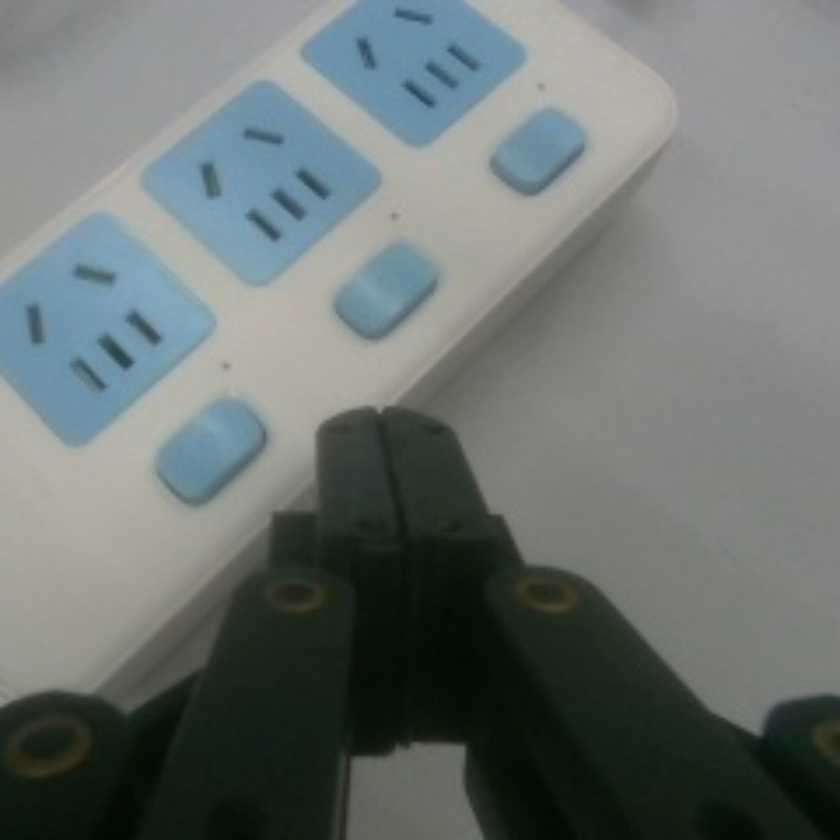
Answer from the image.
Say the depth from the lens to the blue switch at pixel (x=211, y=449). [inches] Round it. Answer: 5 inches
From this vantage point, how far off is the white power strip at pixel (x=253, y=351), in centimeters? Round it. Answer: 13 centimeters
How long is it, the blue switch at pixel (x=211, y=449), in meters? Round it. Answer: 0.02 meters
